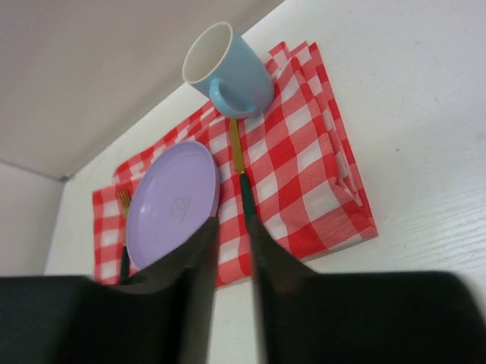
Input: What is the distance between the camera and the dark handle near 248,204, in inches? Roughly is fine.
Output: roughly 13 inches
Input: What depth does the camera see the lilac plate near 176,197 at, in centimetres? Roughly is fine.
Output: roughly 45 centimetres
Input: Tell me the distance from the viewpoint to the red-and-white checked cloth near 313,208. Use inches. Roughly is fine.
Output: roughly 11 inches
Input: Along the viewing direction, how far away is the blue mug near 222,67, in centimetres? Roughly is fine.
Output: roughly 32 centimetres
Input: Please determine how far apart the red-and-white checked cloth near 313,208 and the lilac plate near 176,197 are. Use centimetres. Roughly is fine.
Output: roughly 24 centimetres
